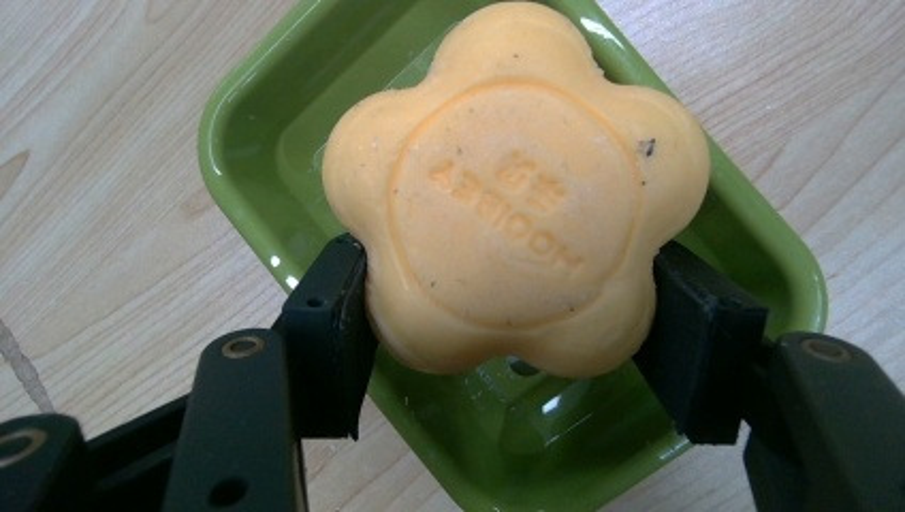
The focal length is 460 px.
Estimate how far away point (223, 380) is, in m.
0.062
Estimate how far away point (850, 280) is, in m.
0.119
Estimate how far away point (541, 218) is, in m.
0.067
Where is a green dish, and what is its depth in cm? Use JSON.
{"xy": [538, 442], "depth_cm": 12.7}
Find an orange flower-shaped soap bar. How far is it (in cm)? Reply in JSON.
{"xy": [517, 171], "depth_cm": 6.7}
